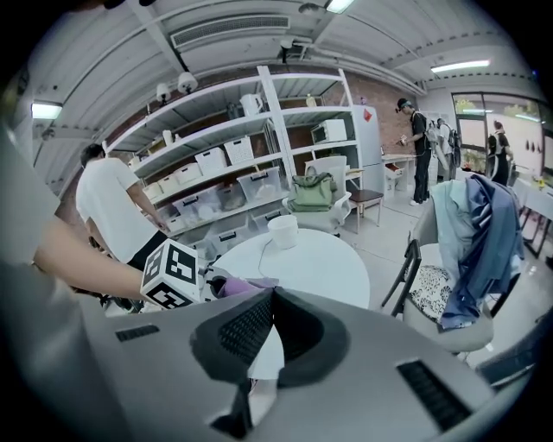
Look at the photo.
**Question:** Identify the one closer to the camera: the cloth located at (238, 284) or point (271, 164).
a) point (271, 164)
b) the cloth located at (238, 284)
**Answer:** b)

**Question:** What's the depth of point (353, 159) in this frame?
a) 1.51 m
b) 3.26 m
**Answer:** a)

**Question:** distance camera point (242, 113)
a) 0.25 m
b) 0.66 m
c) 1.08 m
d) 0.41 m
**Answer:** c)

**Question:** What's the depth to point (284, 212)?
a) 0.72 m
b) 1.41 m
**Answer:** b)

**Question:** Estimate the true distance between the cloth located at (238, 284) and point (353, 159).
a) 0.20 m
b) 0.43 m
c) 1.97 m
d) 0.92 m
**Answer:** c)

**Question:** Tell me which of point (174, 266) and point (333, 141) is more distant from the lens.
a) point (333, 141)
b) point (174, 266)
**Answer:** a)

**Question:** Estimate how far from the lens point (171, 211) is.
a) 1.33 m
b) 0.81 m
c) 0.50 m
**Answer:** a)

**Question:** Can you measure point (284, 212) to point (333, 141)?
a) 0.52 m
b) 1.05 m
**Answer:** b)

